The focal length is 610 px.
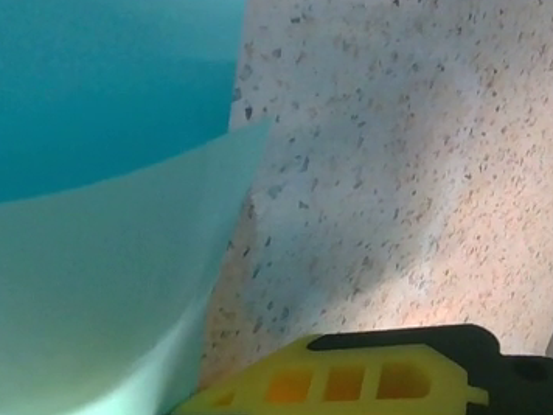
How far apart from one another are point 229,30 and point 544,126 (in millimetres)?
176

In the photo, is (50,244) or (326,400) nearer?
(50,244)

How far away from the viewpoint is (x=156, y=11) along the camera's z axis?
8.9cm

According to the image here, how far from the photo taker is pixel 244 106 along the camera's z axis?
0.112m

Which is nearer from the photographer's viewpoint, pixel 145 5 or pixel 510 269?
pixel 145 5

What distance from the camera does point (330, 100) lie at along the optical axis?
0.428ft

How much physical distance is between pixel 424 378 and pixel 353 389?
1.5 centimetres

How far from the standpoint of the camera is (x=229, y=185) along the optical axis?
4.55 inches

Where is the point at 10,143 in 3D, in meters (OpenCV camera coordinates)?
(-0.036, -0.009, 0.079)

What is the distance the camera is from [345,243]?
15.9 cm

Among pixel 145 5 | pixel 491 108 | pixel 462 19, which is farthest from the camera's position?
pixel 491 108

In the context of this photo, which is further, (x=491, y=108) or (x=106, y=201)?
(x=491, y=108)

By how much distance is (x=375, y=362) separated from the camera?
12.4 cm

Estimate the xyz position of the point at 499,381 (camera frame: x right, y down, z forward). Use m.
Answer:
(0.040, 0.032, 0.114)

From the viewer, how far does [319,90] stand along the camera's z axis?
0.127 metres

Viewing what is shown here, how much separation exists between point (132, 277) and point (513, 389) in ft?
0.232

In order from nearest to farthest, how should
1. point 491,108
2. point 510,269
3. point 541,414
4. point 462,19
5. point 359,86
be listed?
point 541,414 → point 359,86 → point 462,19 → point 491,108 → point 510,269

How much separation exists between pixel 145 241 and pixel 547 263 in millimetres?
275

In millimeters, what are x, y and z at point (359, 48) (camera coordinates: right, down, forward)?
(17, -34, 132)

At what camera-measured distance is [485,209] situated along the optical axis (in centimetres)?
22.7

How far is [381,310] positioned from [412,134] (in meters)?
0.058

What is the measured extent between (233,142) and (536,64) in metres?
0.140

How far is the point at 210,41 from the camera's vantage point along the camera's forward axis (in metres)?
0.100
